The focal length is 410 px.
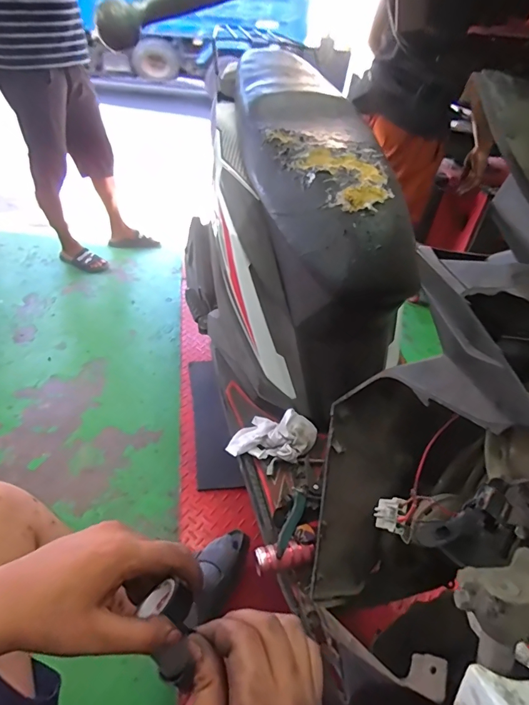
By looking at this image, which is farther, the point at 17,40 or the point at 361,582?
the point at 17,40

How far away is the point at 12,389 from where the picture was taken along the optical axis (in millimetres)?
1337

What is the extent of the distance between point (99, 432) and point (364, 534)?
1012mm

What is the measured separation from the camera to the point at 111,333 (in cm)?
175.2

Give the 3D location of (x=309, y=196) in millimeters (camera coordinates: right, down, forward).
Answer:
(69, -238, 631)

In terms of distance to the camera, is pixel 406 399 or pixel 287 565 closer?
pixel 406 399

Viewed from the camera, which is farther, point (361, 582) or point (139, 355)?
point (139, 355)

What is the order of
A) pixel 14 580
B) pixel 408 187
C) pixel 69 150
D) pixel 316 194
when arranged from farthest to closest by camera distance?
pixel 69 150 > pixel 408 187 > pixel 316 194 > pixel 14 580

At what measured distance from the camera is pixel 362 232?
0.580m

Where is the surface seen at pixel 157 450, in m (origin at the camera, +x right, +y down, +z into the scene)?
(-0.329, 0.304, 1.280)

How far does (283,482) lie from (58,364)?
3.952 feet

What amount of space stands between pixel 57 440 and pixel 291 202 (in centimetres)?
102.9

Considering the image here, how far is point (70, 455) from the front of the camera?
4.023ft

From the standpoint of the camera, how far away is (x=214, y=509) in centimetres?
99.7

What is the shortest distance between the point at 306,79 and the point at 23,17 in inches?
52.99

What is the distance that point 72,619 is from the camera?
10.90 inches

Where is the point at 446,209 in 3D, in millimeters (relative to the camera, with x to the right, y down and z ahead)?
(827, -653, 1885)

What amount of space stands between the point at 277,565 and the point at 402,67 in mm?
1438

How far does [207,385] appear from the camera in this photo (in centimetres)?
143.1

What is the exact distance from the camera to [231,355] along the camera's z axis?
845mm

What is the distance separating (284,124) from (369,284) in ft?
1.199

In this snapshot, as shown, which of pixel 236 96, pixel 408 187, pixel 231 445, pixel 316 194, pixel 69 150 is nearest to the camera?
pixel 316 194

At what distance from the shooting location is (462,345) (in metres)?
0.330
